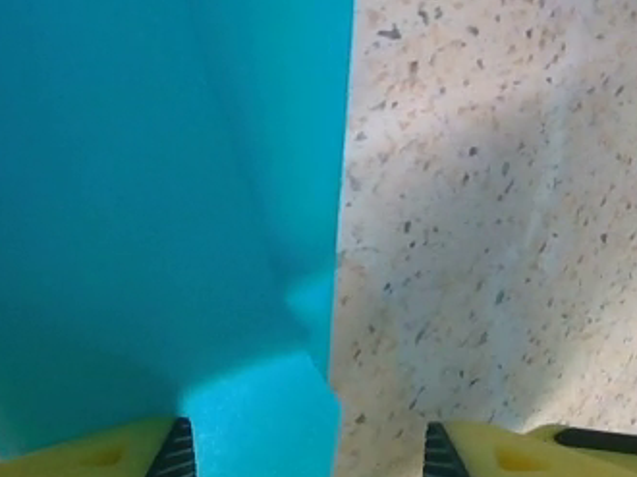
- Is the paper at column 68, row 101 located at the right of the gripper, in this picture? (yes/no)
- No.
